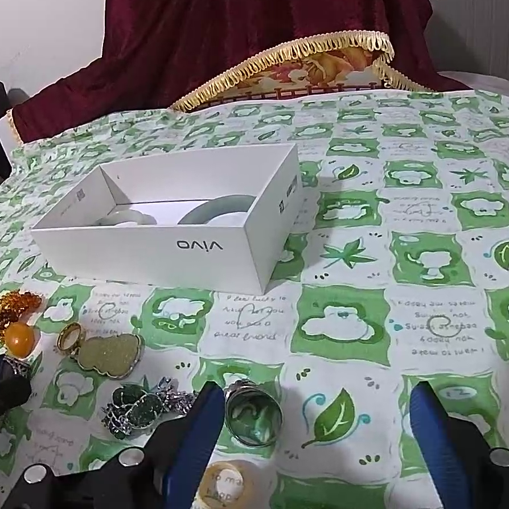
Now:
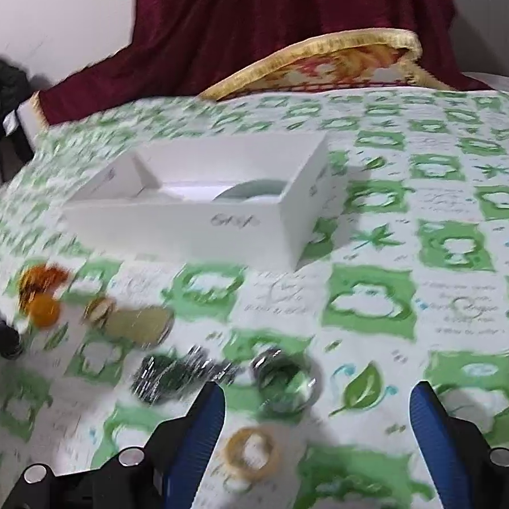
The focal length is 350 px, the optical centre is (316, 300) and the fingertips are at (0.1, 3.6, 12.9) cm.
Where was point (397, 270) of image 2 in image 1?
[370, 289]
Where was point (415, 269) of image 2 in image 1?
[389, 287]
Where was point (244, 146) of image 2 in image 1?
[212, 160]
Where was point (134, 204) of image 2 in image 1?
[102, 226]
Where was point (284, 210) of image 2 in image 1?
[250, 231]
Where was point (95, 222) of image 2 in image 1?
[65, 246]
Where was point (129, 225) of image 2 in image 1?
[98, 249]
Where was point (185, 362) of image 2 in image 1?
[156, 394]
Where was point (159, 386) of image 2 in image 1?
[130, 420]
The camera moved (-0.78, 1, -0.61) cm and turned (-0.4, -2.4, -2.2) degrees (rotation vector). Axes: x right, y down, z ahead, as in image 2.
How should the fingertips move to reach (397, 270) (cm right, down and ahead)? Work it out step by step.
Match in image 1: (370, 289)
Lens distortion: small
With the camera's turn undone = (370, 289) rotated by (0.4, 2.4, 2.2) degrees = (386, 289)
Parallax in y = 289 - 270 = 19 px
Pixels from centre = 289 - 300 = -11 px
Depth = (focal length * move down - pixels from centre * move ahead) / parallax = (350 * 1 - (-11) * (-0.61)) / 19 = (350 - 6.71) / 19 = 343.29 / 19 = 18.1 cm
Right of the camera = (x - centre x) * depth / focal length = (397 - 316) * 18.1 / 350 = 4.2 cm
Down from the camera = (y - centre y) * depth / focal length = (270 - 300) * 18.1 / 350 = -1.6 cm
From the fingertips = (right, down, depth) - fingertips = (4.2, -1.6, 18.1) - (0.1, 3.6, 12.9) = (4.1, -5.2, 5.2) cm
Between the fingers? no
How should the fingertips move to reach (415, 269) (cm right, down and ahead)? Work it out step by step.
Match in image 1: (389, 287)
Lens distortion: small
With the camera's turn undone = (389, 287) rotated by (0.4, 2.4, 2.2) degrees = (405, 288)
Parallax in y = 288 - 269 = 19 px
Pixels from centre = 288 - 300 = -12 px
Depth = (focal length * move down - pixels from centre * move ahead) / parallax = (350 * 1 - (-12) * (-0.61)) / 19 = (350 - 7.32) / 19 = 342.68 / 19 = 18.0 cm
Right of the camera ≈ 5.3 cm
Down from the camera ≈ -1.7 cm
From the fingertips = (right, down, depth) - fingertips = (5.3, -1.7, 18.0) - (0.1, 3.6, 12.9) = (5.2, -5.3, 5.1) cm
Between the fingers? no
